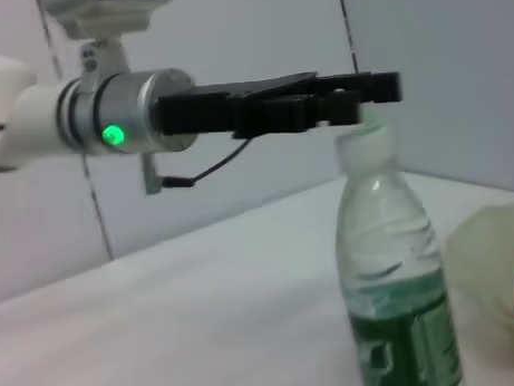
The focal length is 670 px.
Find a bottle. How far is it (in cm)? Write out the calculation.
Position in the image: (390, 273)
Endpoints: (338, 265), (439, 246)
Size in pixels = sqrt((439 - 338)^2 + (265 - 246)^2) = 103 px
Real size: about 5.7 cm
Depth = focal length * real size / size in pixels = 670 * 5.7 / 103 = 37.1 cm
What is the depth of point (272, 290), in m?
0.659
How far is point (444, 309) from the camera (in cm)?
37.7
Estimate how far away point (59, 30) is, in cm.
81.2
